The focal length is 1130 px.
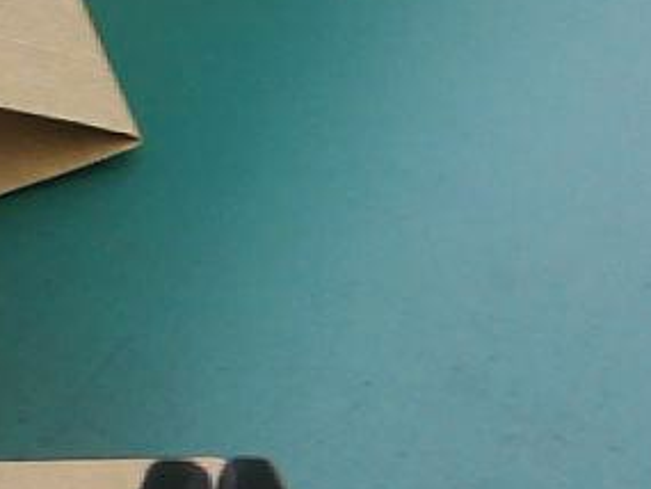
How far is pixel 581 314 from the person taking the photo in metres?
0.433

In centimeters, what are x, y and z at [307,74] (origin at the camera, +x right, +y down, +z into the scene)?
(-0.8, -7.2, 48.0)

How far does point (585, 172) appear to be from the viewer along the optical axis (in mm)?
467

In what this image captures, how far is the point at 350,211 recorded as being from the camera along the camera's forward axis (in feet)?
1.466

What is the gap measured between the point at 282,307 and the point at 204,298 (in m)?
0.029

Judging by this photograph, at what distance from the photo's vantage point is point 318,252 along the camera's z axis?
43.6 cm

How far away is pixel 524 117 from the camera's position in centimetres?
47.8

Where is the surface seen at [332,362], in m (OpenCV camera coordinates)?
(0.002, 0.043, 0.412)

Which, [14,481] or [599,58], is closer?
[14,481]

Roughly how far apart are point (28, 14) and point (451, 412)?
22.9 centimetres

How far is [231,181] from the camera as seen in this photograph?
17.67 inches

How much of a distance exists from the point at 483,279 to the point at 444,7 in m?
0.137

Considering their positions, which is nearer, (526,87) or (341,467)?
(341,467)

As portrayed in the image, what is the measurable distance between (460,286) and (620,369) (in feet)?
0.206

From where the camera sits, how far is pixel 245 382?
405 millimetres

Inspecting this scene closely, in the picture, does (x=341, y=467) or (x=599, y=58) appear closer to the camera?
(x=341, y=467)

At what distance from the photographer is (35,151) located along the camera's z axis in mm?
444

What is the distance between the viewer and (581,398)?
0.415m

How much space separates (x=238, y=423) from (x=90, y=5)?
0.205 metres

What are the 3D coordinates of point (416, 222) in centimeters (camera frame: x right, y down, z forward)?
(3.5, -0.8, 44.7)

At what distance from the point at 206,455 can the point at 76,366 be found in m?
0.058
